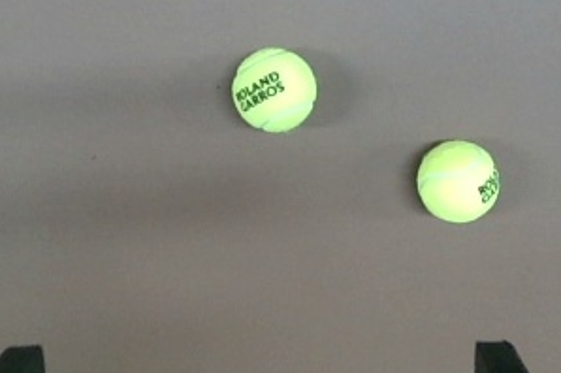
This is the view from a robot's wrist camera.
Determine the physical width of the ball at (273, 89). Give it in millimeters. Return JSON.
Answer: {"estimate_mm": 68}
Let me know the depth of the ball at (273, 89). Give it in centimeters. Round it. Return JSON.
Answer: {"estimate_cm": 59}
